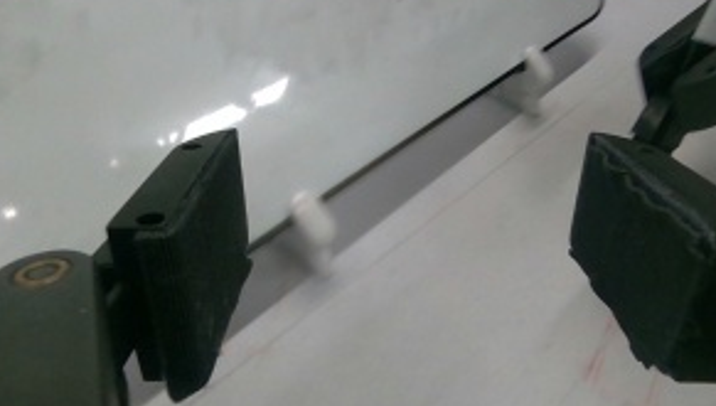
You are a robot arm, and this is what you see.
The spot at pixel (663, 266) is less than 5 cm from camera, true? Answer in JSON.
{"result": false}
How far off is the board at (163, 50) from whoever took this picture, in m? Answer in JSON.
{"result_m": 0.195}
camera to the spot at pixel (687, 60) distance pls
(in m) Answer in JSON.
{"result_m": 0.188}
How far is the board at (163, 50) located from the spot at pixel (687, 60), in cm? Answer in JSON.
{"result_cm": 18.8}
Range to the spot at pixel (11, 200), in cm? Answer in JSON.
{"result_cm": 16.3}
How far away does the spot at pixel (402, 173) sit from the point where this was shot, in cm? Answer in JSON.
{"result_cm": 27.4}
